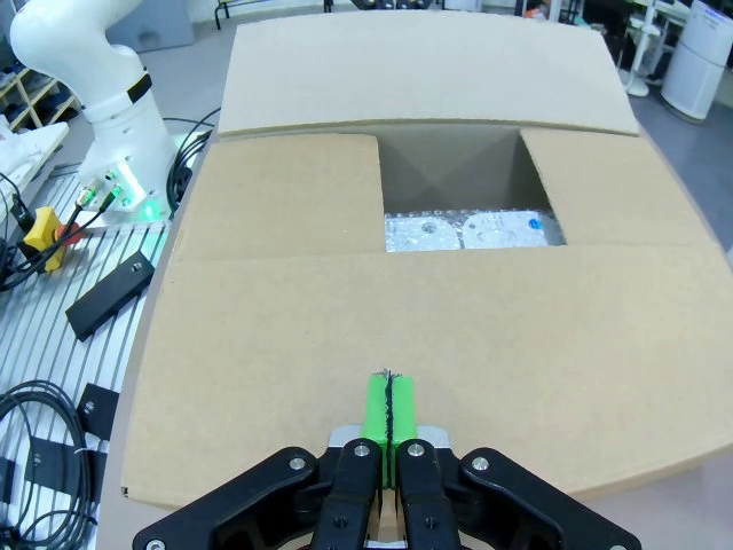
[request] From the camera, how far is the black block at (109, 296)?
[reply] 496 mm
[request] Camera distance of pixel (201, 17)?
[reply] 3057 mm
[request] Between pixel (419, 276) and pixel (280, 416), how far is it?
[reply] 92 mm
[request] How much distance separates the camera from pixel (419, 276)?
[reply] 199 mm
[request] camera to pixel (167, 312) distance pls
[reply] 191 mm
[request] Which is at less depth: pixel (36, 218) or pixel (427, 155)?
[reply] pixel (427, 155)
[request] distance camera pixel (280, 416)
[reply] 159 mm
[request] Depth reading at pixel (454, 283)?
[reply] 195 mm
